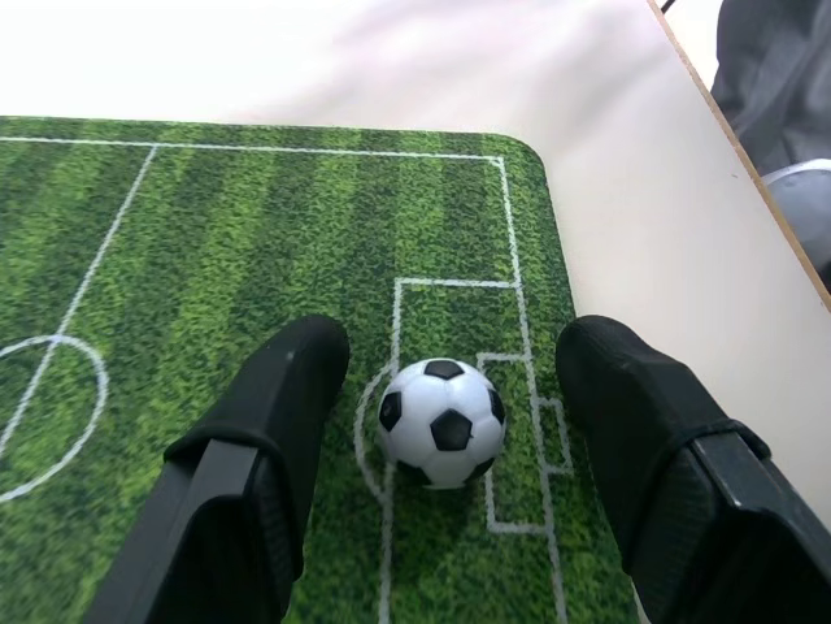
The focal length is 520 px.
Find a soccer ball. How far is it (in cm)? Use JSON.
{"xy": [443, 410], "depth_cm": 8.8}
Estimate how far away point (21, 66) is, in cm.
18.3
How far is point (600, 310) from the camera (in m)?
0.118
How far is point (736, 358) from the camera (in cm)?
11.1
